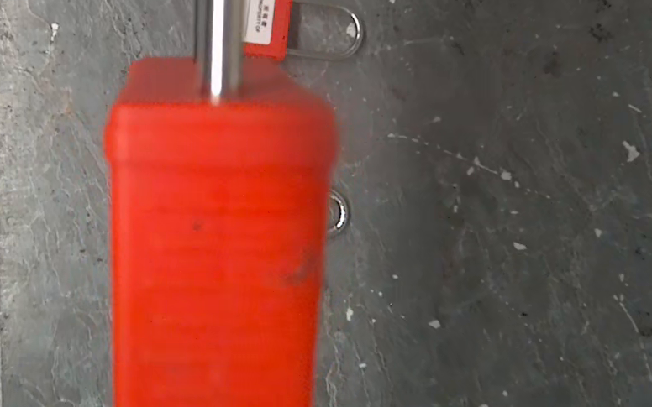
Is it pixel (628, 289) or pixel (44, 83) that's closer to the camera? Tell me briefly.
Pixel (44, 83) is the nearer one.
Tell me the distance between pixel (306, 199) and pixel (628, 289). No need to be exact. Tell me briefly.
About 0.35 m apart.
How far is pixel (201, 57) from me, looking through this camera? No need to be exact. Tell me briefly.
0.05 m.
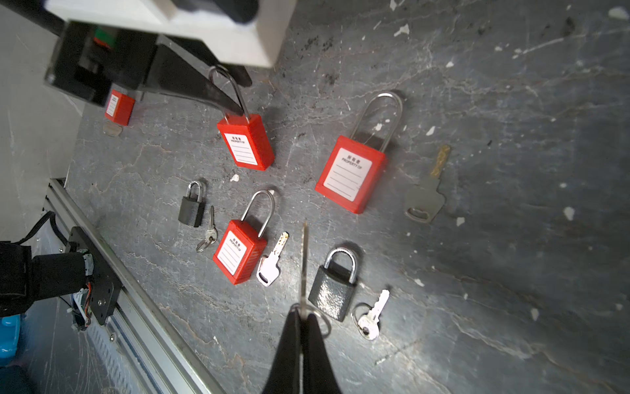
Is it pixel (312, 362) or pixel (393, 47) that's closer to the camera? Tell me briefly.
Pixel (312, 362) is the nearer one.
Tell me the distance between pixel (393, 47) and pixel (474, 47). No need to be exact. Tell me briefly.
About 0.05 m apart.
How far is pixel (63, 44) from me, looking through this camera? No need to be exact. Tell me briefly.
0.10 m.
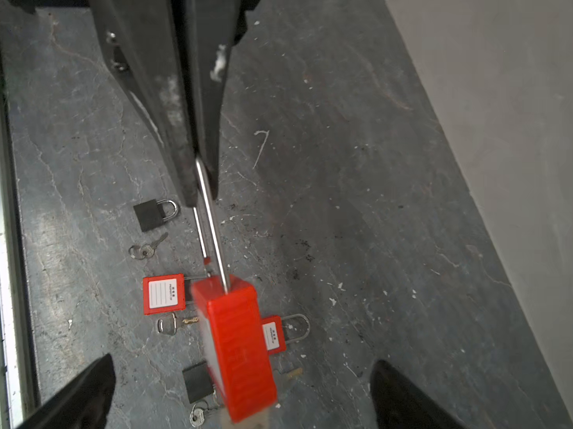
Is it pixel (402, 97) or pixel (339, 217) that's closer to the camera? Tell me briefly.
Pixel (339, 217) is the nearer one.
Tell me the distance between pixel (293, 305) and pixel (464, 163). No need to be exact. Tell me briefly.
About 0.45 m apart.
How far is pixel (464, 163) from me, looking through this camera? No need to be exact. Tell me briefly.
0.58 m.
